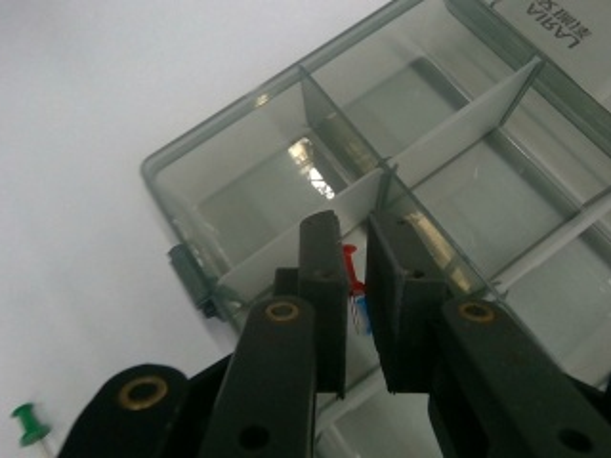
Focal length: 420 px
Is the point at x=419, y=121 or is the point at x=56, y=54 the farther one from the camera?
Options: the point at x=56, y=54 | the point at x=419, y=121
the point at x=56, y=54
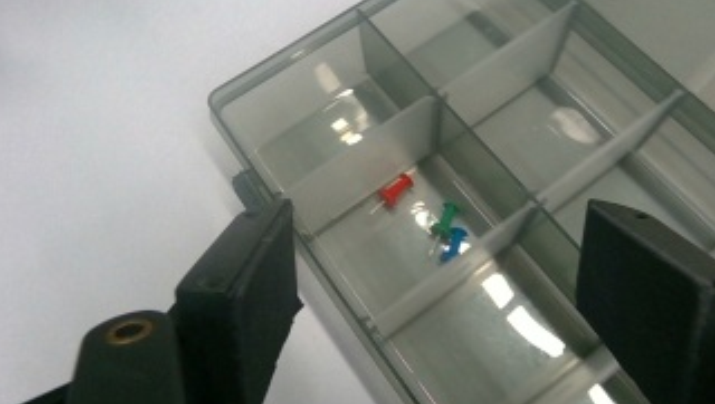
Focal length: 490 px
Is the point at x=106, y=224 or is the point at x=392, y=311 the farther one from the camera?
Options: the point at x=392, y=311 | the point at x=106, y=224
the point at x=106, y=224
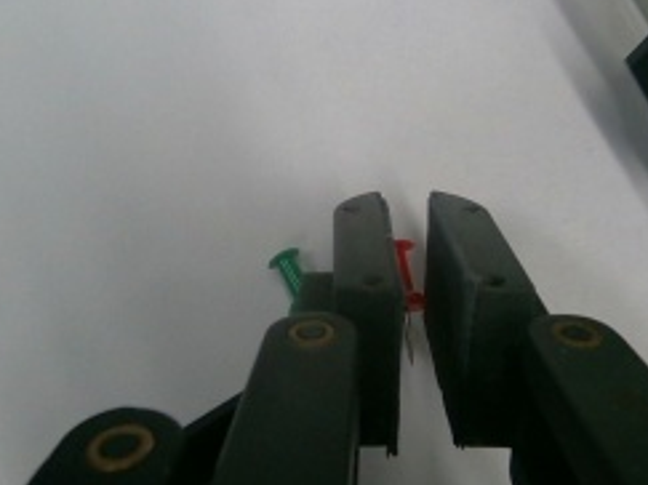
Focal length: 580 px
Is the point at x=73, y=97 or is the point at x=540, y=411 the farther one from the camera?
Options: the point at x=540, y=411 | the point at x=73, y=97
the point at x=73, y=97
